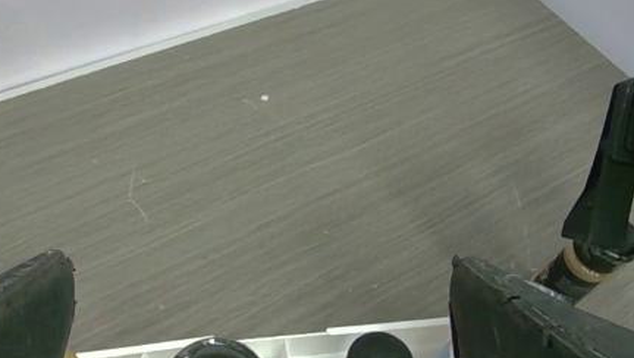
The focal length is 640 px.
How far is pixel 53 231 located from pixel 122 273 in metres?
0.072

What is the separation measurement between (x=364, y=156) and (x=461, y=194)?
3.81 inches

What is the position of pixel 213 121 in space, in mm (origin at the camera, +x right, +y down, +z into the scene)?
(-101, -56, 609)

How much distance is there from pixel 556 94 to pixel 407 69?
0.165m

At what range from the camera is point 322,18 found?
0.724 m

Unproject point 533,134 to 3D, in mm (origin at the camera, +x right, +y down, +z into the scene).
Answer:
(220, -46, 666)

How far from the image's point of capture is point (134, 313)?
483mm

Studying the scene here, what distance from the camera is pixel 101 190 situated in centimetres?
54.4

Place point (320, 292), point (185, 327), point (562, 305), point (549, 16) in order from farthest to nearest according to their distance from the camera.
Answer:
point (549, 16)
point (320, 292)
point (185, 327)
point (562, 305)

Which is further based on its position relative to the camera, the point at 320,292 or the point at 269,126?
the point at 269,126

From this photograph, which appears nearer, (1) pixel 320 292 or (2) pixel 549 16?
(1) pixel 320 292

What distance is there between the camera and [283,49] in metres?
0.684

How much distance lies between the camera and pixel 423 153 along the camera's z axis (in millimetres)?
626

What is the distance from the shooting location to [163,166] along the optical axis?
569 mm

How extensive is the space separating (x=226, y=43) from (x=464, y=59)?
263 millimetres

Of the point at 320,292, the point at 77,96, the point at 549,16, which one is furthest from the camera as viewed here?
the point at 549,16

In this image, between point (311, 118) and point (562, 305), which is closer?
point (562, 305)

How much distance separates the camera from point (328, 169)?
0.597 metres

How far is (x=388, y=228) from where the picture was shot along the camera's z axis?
1.865 feet

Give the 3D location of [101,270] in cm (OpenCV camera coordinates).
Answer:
(-17.4, 7.4, 49.9)

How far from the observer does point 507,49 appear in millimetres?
741

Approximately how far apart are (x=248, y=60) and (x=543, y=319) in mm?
592

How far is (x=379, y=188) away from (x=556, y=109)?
9.29 inches
